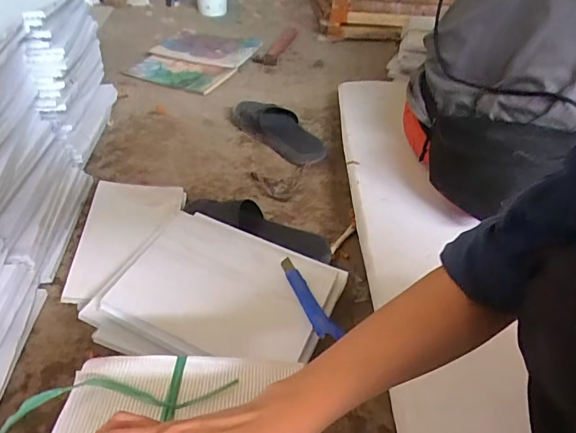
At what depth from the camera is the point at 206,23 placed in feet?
5.499

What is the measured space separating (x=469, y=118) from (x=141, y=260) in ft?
1.800

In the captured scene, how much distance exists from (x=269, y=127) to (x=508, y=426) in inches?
31.22

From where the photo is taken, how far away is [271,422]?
291 millimetres

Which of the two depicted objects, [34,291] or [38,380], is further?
[34,291]

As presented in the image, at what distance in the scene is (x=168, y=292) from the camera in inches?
24.83

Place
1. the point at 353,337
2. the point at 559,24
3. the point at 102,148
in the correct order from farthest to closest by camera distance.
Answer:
the point at 102,148, the point at 559,24, the point at 353,337

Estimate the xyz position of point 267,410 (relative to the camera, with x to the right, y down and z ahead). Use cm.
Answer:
(-1.4, 12.5, 29.8)

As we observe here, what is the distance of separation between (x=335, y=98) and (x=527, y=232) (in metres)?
1.072

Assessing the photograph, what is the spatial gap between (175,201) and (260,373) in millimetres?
543

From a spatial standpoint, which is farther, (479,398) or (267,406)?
(479,398)

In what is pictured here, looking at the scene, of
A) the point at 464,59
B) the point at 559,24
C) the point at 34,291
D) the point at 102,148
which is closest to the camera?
the point at 559,24

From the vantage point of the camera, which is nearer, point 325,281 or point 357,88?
point 325,281

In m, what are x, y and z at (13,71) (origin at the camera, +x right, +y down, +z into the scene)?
(-0.455, -0.240, 0.761)

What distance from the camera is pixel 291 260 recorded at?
2.289ft

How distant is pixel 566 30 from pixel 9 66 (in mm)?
823

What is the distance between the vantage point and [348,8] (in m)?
1.595

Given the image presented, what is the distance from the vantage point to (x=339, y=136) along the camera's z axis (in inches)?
45.08

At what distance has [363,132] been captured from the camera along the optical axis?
1091 millimetres

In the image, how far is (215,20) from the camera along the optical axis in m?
1.722

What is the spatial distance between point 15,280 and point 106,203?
0.715 feet

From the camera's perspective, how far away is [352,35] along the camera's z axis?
5.442ft

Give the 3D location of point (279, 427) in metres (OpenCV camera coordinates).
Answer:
(-0.006, 0.133, 0.290)
